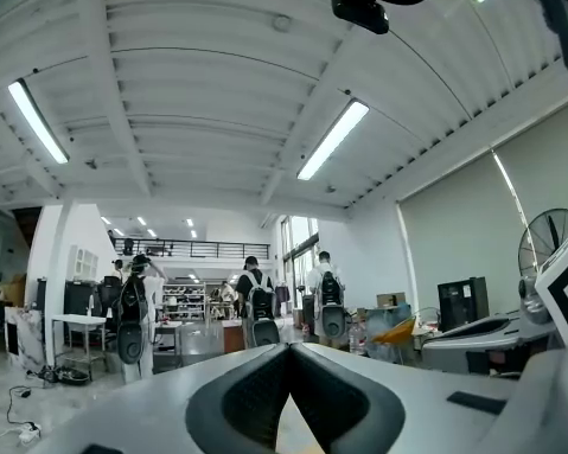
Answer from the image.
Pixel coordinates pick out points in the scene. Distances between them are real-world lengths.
Between point column 444, row 171 and point column 410, row 223, the distance is 0.97 meters.
The 3D distance between point column 266, row 264 and point column 294, row 203 comes to 2.95 meters.
From point column 184, row 103 to point column 361, row 312 it is 3.74 meters.
Out of point column 184, row 103 and point column 410, row 223, closest to the camera is point column 184, row 103.
The range from the camera to point column 266, row 264 is 5.61 meters.
In camera coordinates, point column 444, row 171 has a depth of 1.92 meters.
Relative to the camera, point column 361, row 312 sits at a depth of 2.75 meters.
Point column 294, row 203 is at a depth of 3.28 meters.
